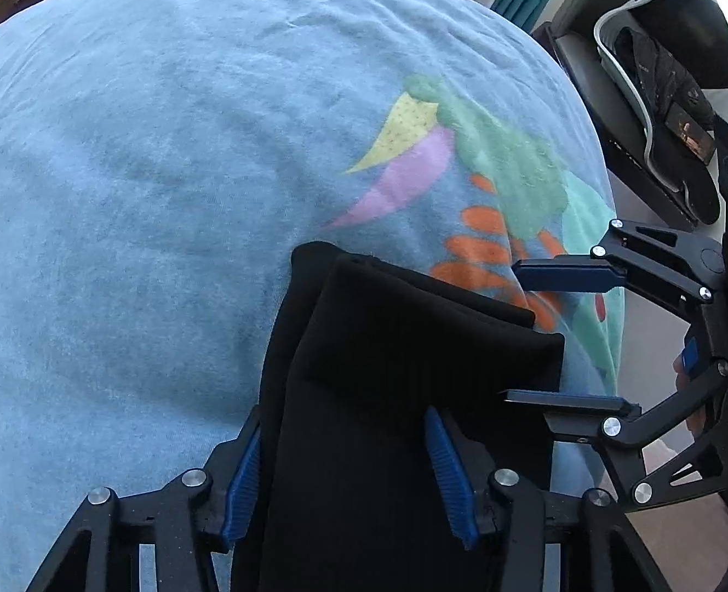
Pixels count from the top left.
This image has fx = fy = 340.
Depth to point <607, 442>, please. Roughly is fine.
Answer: I'd say 9 cm.
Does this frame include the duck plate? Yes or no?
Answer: No
